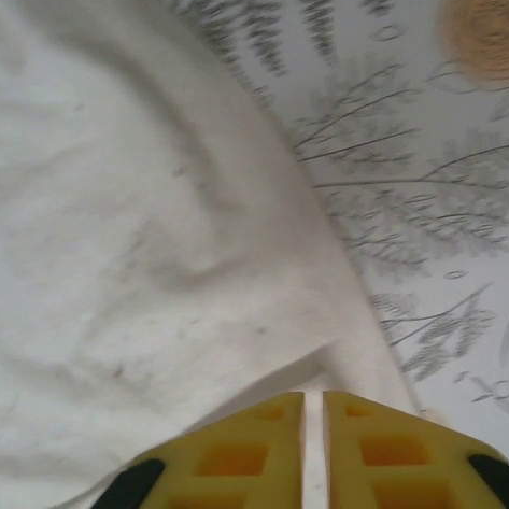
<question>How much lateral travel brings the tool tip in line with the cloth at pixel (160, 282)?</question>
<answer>left by 0.055 metres</answer>
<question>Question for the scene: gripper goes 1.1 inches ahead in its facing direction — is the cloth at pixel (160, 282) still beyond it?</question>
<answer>yes</answer>
